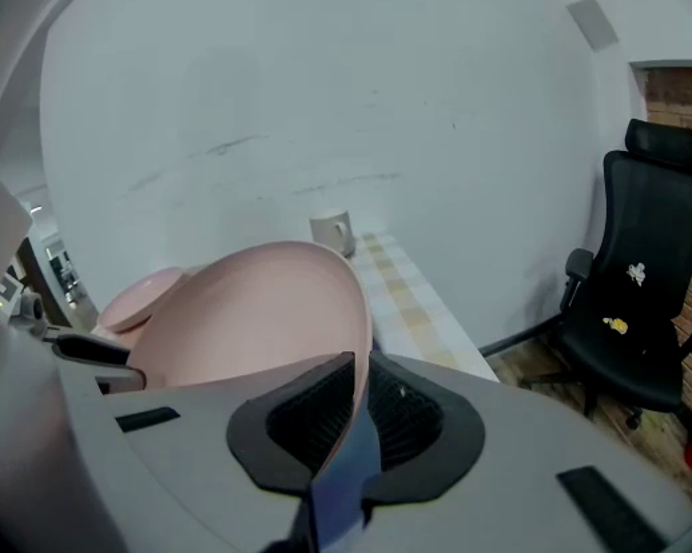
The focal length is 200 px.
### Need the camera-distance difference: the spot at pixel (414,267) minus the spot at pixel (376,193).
-133 mm

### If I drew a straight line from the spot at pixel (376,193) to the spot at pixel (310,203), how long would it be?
167 mm

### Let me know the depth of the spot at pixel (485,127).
386 mm

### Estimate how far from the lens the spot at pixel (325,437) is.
79 mm

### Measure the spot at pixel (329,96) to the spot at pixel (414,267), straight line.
424 mm

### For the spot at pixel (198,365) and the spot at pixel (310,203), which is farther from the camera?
the spot at pixel (310,203)

